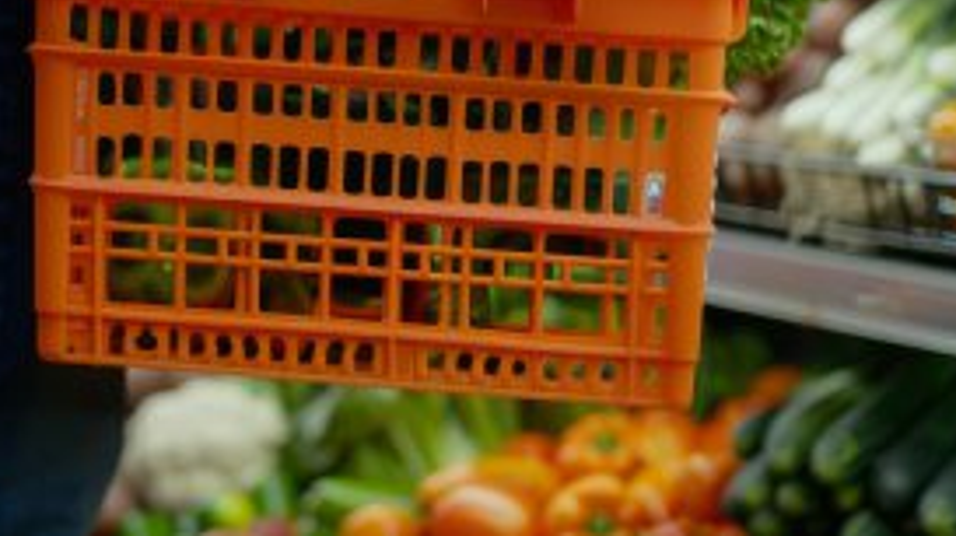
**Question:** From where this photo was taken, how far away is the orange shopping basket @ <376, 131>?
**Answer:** approx. 1.38 metres

